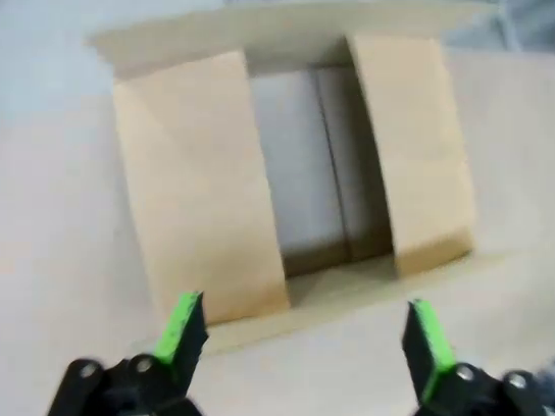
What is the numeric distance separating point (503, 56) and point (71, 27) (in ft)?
4.318

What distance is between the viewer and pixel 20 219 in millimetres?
384

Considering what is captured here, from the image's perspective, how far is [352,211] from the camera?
1.503 ft

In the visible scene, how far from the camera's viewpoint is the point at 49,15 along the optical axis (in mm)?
1051

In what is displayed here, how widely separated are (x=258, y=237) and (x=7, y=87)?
1272 mm

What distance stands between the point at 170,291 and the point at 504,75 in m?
0.606

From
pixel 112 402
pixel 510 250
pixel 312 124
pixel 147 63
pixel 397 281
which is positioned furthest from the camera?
pixel 510 250

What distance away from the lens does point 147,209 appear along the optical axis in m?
0.319

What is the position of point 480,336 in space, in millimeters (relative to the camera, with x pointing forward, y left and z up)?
(531, -341, -216)

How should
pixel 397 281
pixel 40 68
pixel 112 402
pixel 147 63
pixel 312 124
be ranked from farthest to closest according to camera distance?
pixel 40 68 → pixel 312 124 → pixel 397 281 → pixel 147 63 → pixel 112 402

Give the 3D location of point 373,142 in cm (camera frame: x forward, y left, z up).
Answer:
(46.0, -12.4, 8.5)

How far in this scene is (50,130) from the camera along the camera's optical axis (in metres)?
0.390

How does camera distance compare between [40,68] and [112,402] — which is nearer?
[112,402]

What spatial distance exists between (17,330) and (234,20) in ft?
1.484

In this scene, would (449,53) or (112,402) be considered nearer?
(112,402)

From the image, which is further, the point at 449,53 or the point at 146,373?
the point at 449,53

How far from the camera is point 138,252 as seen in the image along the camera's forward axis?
417mm

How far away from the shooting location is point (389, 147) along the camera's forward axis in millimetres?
341

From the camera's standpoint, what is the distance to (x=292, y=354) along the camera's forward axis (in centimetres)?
46.3

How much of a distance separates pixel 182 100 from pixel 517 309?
0.630m

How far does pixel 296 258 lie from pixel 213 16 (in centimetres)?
30.2

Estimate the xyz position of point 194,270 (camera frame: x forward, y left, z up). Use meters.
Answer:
(0.326, 0.075, -0.057)

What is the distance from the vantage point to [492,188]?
520 millimetres
